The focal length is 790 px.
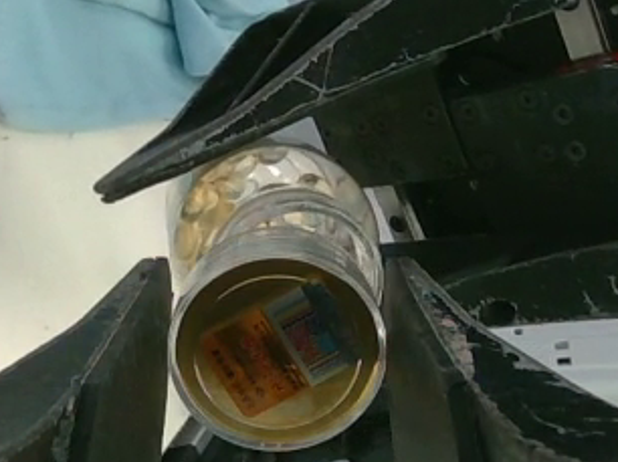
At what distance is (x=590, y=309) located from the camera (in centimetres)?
19.4

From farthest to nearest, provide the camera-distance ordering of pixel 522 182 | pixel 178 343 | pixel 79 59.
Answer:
pixel 79 59 > pixel 522 182 > pixel 178 343

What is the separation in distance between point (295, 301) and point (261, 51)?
0.331ft

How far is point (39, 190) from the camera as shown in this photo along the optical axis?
447mm

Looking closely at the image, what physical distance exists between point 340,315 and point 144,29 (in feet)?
1.585

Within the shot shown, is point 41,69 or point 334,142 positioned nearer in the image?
point 334,142

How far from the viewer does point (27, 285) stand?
0.421 metres

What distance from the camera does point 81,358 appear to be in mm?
97

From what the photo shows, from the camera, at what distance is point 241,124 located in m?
0.185

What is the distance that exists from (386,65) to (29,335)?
29.9 cm

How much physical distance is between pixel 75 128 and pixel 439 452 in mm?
451

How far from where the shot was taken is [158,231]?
1.739 ft

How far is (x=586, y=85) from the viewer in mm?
183

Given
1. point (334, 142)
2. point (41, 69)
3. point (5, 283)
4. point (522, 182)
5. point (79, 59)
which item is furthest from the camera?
point (79, 59)

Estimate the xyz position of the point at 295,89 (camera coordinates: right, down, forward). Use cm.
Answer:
(-0.3, -3.3, 18.4)

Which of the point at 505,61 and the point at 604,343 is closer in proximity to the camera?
the point at 505,61

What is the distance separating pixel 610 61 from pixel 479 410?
12.3 cm

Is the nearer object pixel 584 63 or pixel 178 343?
pixel 178 343

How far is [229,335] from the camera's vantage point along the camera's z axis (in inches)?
5.48

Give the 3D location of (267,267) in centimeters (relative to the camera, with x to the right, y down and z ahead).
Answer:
(-0.7, 0.6, 13.6)

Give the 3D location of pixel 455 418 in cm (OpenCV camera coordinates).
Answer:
(1.4, 1.8, 7.8)

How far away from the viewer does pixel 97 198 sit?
1.599 feet

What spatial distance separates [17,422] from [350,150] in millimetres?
172
